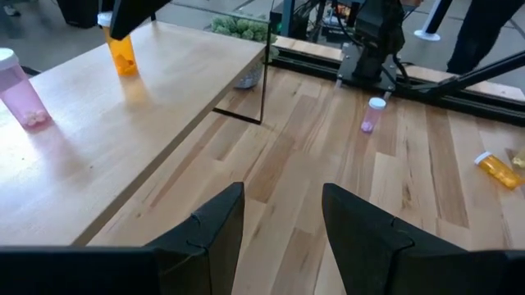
[request] Measured only along the gripper's pointing direction, how far away from the fingertips is the orange bottle at (121, 54)?
[reply] 215 mm.
[request] How far left/right must the TCP travel to sit in line with the orange bottle at (121, 54)?
[reply] 170 mm left.
[request] I want to point straight at the orange bottle at (121, 54). In my camera view, up or down?
[reply] Up.
